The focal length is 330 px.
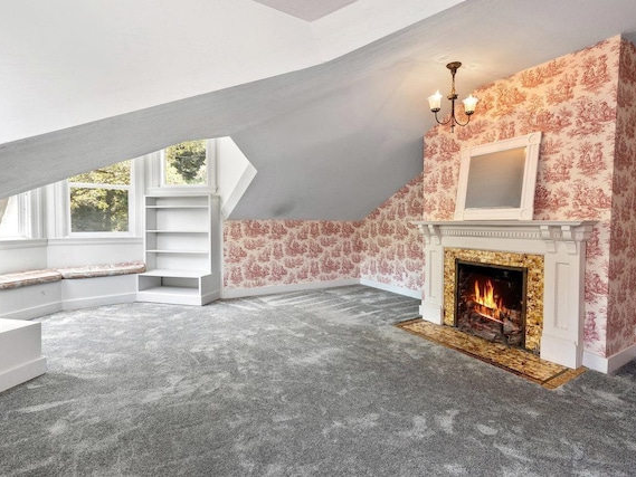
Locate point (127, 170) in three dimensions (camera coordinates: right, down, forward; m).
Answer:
(-2.81, -1.01, 5.04)

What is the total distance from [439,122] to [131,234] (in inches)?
181

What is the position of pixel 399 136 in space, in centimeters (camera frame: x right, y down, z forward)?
(102, -127, 411)

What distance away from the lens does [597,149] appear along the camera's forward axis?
2.49 metres

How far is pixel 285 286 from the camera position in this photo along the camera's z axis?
5449mm

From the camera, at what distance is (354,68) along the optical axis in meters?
2.32

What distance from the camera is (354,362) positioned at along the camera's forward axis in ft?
8.85

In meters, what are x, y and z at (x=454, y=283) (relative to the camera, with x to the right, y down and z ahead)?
(1.50, 0.49, 3.60)

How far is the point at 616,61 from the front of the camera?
2.36 m

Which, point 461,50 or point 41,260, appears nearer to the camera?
point 461,50

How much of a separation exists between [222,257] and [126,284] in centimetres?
131

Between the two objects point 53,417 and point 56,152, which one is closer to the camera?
point 56,152

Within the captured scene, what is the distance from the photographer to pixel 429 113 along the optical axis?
372 cm

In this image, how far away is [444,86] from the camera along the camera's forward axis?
3.24 meters

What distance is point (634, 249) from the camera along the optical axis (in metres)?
2.68

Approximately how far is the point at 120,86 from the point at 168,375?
2005mm

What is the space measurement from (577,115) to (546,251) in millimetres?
1123

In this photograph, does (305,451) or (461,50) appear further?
(461,50)

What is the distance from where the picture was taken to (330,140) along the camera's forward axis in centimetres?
384

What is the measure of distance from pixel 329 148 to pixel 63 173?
263 centimetres

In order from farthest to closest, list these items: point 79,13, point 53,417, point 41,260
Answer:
point 41,260, point 53,417, point 79,13

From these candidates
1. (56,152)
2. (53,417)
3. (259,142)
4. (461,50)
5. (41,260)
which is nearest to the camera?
(56,152)

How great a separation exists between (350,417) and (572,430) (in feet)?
4.01
